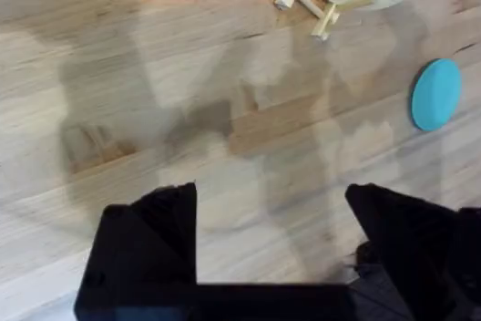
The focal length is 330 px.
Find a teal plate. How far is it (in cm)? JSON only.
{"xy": [437, 88], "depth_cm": 53.8}
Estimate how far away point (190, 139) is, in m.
0.402
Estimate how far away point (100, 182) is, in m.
0.374
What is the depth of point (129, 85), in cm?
35.7
